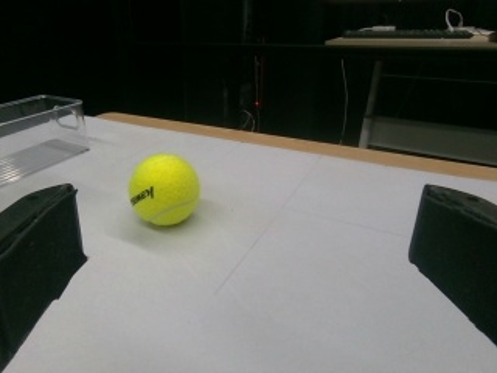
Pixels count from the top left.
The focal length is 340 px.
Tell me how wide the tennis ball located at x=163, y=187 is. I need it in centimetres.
In reality, the tennis ball located at x=163, y=187 is 6.1 centimeters wide.
